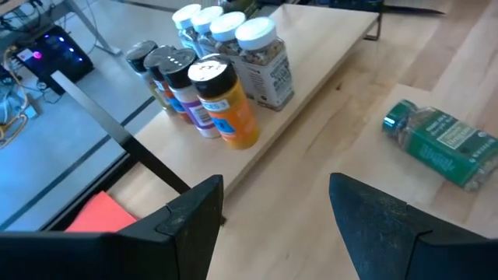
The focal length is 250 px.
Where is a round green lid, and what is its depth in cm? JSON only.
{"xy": [405, 107], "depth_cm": 28.7}
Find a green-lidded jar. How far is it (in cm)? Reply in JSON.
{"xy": [455, 148], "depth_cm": 24.0}
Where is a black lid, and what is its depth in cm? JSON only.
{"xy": [212, 72], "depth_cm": 23.5}
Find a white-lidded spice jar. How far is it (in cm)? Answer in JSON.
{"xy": [263, 54], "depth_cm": 27.5}
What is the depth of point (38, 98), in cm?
255.5
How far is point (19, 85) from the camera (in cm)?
260.6
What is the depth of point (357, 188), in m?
0.088
